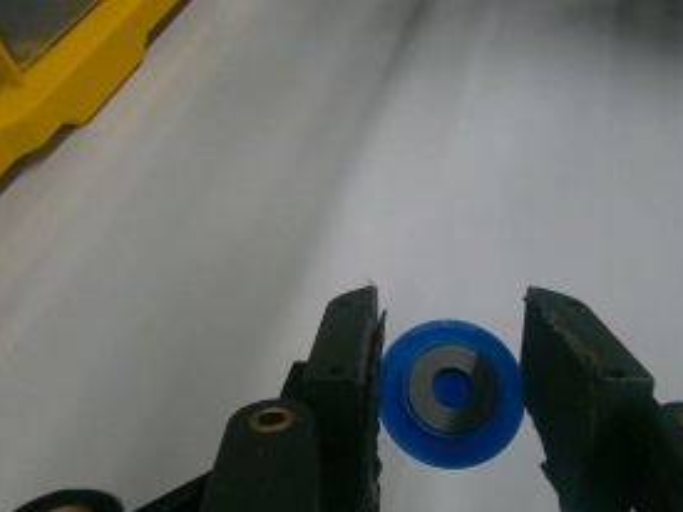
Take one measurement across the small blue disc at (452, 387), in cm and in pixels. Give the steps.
Physical span ≈ 2.4 cm
Endpoints: (452, 321), (452, 468)
Span in the image = 468 − 321 = 147 px
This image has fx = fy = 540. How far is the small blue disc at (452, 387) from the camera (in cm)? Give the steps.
Depth = focal length × physical span / span in the image = 540 × 2.4 / 147 = 8.8 cm
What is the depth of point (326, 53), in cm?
27.5
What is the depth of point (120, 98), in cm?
24.7
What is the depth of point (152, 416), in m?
0.171
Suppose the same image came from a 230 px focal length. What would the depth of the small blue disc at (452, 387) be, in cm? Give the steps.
Depth = focal length × physical span / span in the image = 230 × 2.4 / 147 = 3.8 cm
